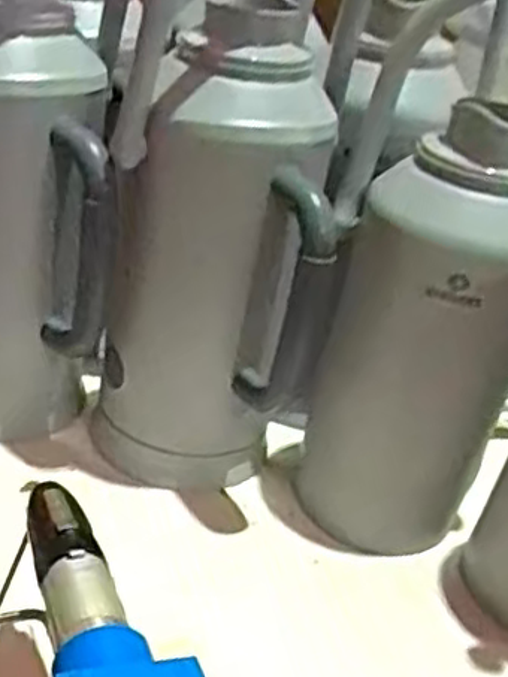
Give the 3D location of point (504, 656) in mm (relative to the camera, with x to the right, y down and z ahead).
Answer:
(193, 244, 691)

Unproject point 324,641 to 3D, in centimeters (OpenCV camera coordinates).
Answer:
(5.5, 22.9, 67.0)

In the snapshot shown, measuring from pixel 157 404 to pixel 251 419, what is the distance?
8.3cm

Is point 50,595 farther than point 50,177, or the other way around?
point 50,177

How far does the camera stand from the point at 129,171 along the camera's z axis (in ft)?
2.273

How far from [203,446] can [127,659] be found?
38.7cm

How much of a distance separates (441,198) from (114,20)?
0.300m

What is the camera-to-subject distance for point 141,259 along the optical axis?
737mm

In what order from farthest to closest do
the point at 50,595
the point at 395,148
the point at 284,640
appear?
the point at 395,148 > the point at 284,640 > the point at 50,595

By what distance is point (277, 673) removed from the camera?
0.630 m

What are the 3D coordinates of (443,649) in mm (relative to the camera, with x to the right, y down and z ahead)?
(147, 241, 693)

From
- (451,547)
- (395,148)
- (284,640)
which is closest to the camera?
(284,640)

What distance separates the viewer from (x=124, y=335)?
77.3 cm

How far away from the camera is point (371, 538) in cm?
79.9

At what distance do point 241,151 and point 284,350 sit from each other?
0.160 metres

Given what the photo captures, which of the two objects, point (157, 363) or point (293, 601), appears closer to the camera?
point (293, 601)

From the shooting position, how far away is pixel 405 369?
70.8cm

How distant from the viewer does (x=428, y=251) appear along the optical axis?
66.3cm

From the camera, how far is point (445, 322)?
677 millimetres

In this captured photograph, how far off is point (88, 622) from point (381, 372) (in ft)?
1.124

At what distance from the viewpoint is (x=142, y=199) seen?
0.705m

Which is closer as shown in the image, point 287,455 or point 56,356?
point 56,356

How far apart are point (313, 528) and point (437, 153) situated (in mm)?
325
